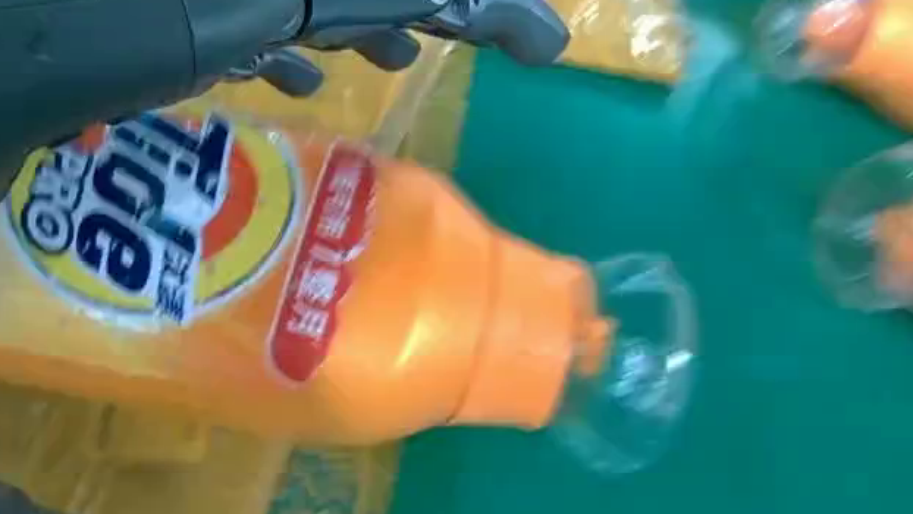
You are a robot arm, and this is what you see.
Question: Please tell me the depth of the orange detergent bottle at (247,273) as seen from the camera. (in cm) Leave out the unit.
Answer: 15.2

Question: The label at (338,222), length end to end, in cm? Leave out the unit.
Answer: 6.3

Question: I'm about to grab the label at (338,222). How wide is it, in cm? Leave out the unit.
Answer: 1.4

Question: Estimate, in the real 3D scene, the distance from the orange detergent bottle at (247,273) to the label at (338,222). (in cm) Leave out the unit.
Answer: 2.5

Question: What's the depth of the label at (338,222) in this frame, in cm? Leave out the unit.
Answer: 15.7

